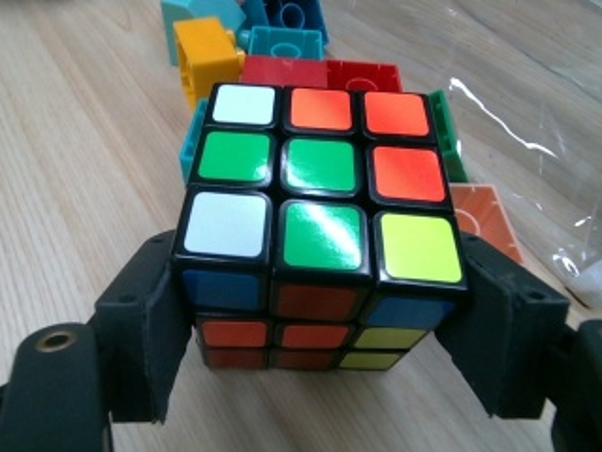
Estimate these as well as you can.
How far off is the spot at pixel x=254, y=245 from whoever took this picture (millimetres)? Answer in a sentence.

In this image, the depth of the spot at pixel x=254, y=245 is roughly 72 millimeters.

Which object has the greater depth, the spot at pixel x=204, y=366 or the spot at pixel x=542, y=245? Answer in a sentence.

Of the spot at pixel x=204, y=366 and the spot at pixel x=542, y=245, the camera is farther from the spot at pixel x=542, y=245.

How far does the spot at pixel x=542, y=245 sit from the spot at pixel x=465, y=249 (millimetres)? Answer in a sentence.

Measured in 3D, the distance from the spot at pixel x=465, y=249 to the spot at pixel x=542, y=245 is 93 millimeters.

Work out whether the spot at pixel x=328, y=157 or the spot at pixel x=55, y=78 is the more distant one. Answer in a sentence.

Between the spot at pixel x=328, y=157 and the spot at pixel x=55, y=78, the more distant from the lens is the spot at pixel x=55, y=78.

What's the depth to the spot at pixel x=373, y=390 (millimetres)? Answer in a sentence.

Looking through the camera, the spot at pixel x=373, y=390 is about 120 millimeters away.

